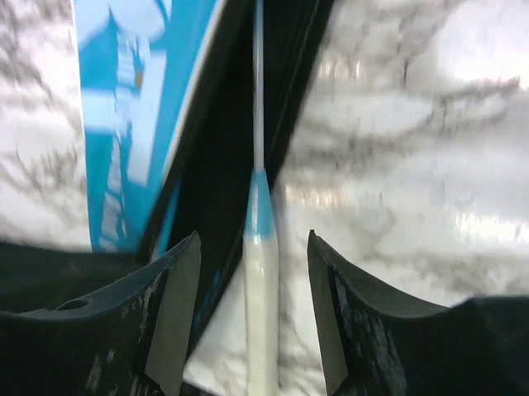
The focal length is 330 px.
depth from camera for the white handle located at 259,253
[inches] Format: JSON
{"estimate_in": 9.0}

